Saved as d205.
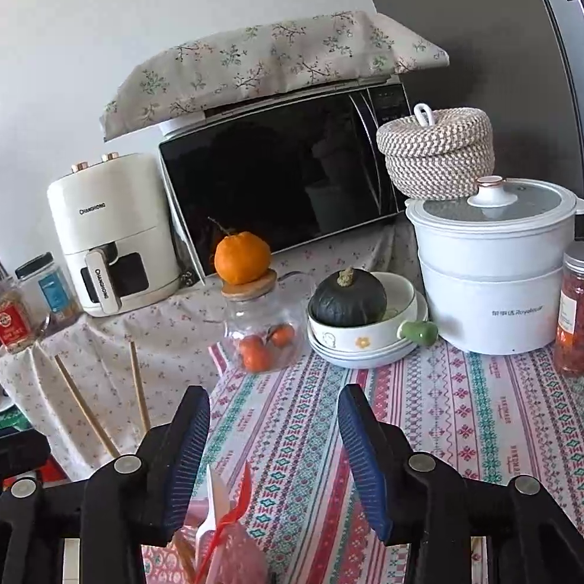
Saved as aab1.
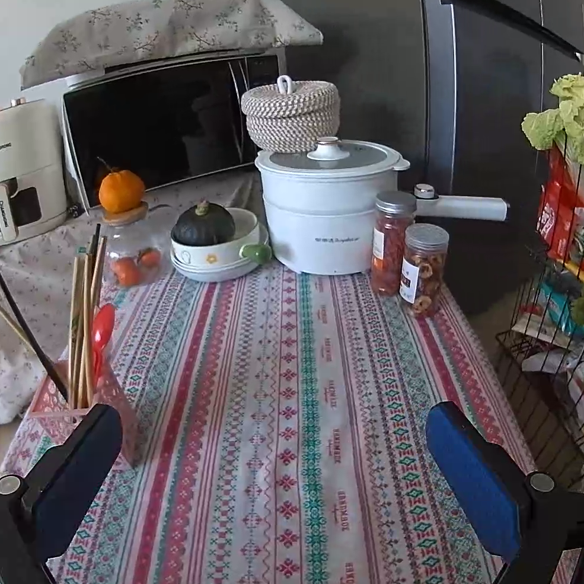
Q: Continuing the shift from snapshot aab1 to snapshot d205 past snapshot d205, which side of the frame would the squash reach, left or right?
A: right
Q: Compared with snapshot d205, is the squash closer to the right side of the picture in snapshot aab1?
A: no
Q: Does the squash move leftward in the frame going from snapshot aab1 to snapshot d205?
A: no
